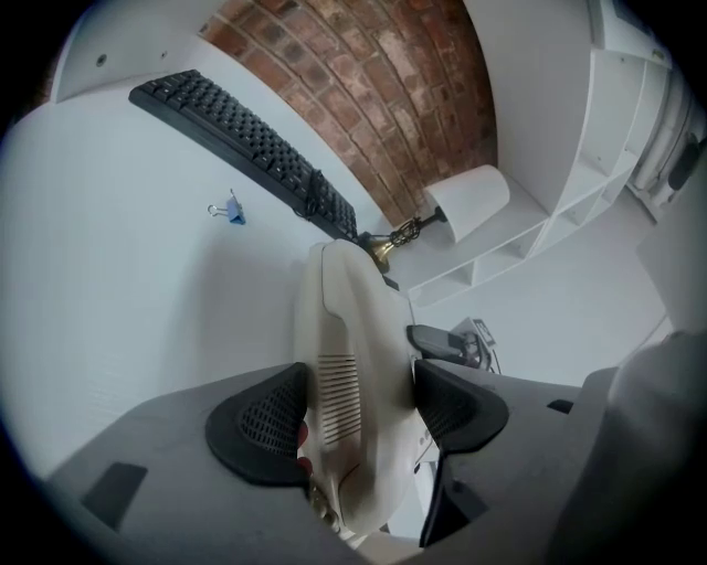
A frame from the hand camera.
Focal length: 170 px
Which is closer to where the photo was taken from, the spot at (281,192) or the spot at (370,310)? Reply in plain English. The spot at (370,310), it seems.
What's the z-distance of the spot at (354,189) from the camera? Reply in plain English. 39.1 cm, roughly.
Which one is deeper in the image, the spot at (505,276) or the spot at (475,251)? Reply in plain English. The spot at (505,276) is more distant.
